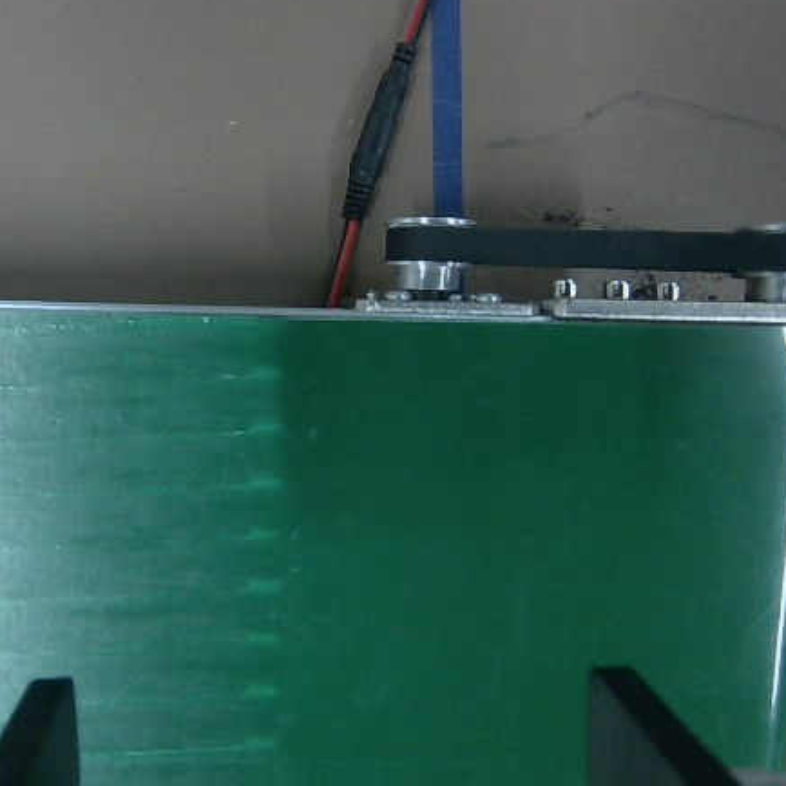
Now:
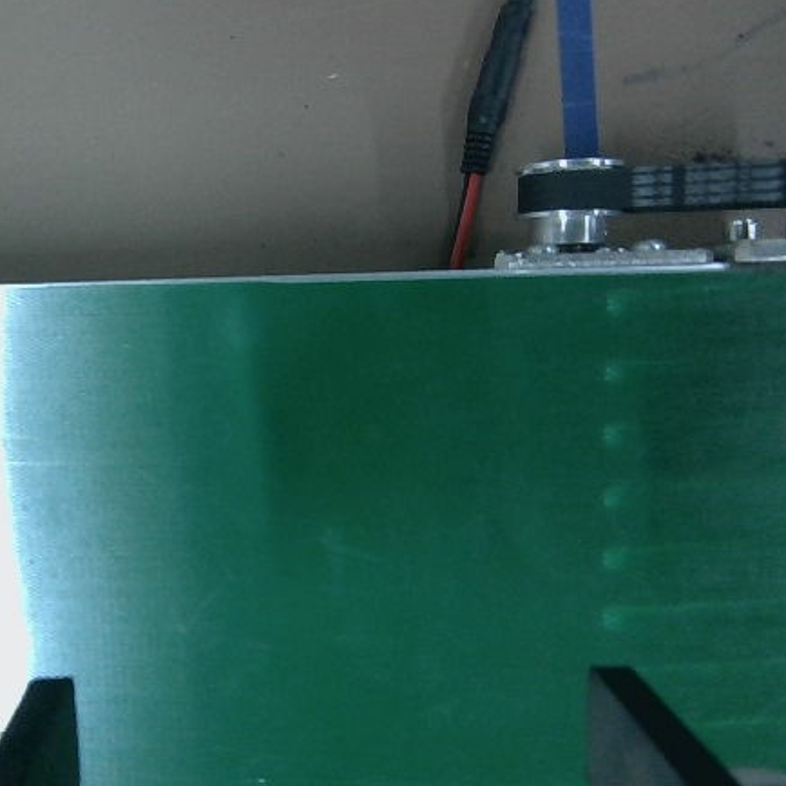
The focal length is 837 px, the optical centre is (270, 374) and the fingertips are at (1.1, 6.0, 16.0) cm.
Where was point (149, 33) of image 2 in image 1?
[62, 70]
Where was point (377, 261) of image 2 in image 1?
[264, 293]
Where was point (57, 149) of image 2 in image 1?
out of view
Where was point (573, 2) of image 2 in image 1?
[445, 74]
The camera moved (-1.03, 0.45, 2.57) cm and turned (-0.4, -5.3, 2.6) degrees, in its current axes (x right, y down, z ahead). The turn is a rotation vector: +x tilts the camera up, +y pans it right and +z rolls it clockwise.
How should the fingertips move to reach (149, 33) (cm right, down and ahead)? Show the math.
Same point in image 1: (62, 70)
Lens distortion: small
Without the rotation = (62, 70) rotated by (0.4, 5.3, -2.6) degrees = (129, 77)
Shift in y = 77 − 33 = 44 px
Pixels from centre = 77 − 374 = -297 px
Depth = (focal length × move down − pixels from centre × move ahead) ÷ shift = (837 × 0.45 − (-297) × 2.57) ÷ 44 = (376.65 − (-763.29)) ÷ 44 = 1139.94 ÷ 44 = 25.9 cm
Right of the camera = (x − centre x) × depth ÷ focal length = (149 − 270) × 25.9 ÷ 837 = -3.7 cm
Down from the camera = (y − centre y) × depth ÷ focal length = (33 − 374) × 25.9 ÷ 837 = -10.6 cm
Offset = (right, down, depth) − fingertips = (-3.7, -10.6, 25.9) − (1.1, 6.0, 16.0) = (-4.8, -16.6, 9.9) cm
Between the fingers? no
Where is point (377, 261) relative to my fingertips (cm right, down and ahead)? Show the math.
Same point in image 1: (264, 293)
Lens distortion: small
Without the rotation = (264, 293) rotated by (0.4, 5.3, -2.6) degrees = (338, 285)
Shift in x = 338 − 377 = -39 px
Pixels from centre = 338 − 270 = 68 px
Depth = (focal length × move right − pixels from centre × move ahead) ÷ shift = (837 × (-1.03) − 68 × 2.57) ÷ (-39) = (-862.11 − 174.76) ÷ (-39) = -1036.87 ÷ (-39) = 26.6 cm
Right of the camera = (x − centre x) × depth ÷ focal length = (377 − 270) × 26.6 ÷ 837 = 3.4 cm
Down from the camera = (y − centre y) × depth ÷ focal length = (261 − 374) × 26.6 ÷ 837 = -3.6 cm
Offset = (right, down, depth) − fingertips = (3.4, -3.6, 26.6) − (1.1, 6.0, 16.0) = (2.3, -9.6, 10.6) cm
Between the fingers? no
